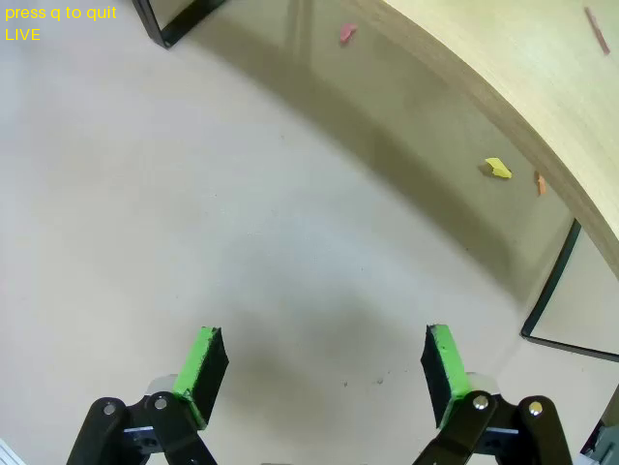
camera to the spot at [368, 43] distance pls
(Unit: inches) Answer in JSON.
{"result_in": 10.4}
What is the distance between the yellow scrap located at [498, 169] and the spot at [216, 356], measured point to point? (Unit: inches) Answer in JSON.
{"result_in": 10.3}
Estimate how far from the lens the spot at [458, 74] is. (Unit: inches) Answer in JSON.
{"result_in": 3.9}
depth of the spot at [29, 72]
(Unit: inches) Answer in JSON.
{"result_in": 9.1}
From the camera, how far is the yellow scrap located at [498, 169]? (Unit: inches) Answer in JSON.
{"result_in": 10.4}
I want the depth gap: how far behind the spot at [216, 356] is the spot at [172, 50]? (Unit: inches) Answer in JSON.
{"result_in": 4.8}
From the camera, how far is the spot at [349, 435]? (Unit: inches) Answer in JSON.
{"result_in": 9.3}
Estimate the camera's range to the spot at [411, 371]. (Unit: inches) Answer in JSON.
{"result_in": 9.6}
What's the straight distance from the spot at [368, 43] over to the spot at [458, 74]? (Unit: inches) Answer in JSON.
{"result_in": 7.9}
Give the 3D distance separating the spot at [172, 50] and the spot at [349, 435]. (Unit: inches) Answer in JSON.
{"result_in": 13.3}
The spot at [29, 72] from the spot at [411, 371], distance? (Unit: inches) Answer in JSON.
{"result_in": 17.2}
